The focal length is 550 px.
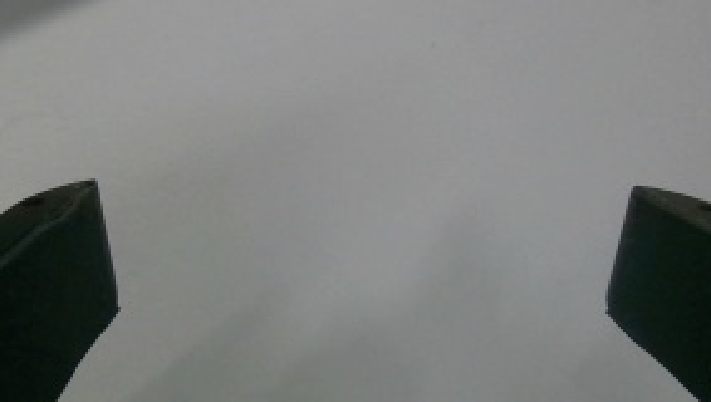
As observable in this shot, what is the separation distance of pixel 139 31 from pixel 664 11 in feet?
0.641

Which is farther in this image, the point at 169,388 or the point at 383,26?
the point at 383,26

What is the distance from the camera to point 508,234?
0.153 metres

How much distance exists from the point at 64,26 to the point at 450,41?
0.133m

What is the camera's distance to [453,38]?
0.643 ft

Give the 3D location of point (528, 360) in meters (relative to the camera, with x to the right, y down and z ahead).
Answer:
(0.042, 0.039, 0.133)

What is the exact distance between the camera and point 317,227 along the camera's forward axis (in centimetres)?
14.7

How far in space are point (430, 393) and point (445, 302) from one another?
0.024 meters

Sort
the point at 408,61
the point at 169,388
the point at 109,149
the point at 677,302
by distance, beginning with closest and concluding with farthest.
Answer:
the point at 677,302 < the point at 169,388 < the point at 109,149 < the point at 408,61

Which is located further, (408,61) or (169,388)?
(408,61)

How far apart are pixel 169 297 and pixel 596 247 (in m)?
0.115

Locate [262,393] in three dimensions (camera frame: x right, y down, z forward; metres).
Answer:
(-0.021, 0.043, 0.121)

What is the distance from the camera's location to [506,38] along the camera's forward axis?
7.83 inches

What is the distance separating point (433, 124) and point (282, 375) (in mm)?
90

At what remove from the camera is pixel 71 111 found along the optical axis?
16.0 centimetres

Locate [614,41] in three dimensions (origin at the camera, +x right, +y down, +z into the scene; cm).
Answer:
(9.3, -5.8, 20.4)

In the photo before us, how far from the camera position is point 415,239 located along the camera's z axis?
5.84 inches

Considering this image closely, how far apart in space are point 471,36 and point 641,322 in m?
0.132

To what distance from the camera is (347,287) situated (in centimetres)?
13.8

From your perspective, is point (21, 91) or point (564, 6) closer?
point (21, 91)

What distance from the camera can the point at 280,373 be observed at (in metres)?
0.124

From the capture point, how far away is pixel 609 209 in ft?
0.529

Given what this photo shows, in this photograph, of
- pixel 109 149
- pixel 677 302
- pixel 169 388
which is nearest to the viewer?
pixel 677 302
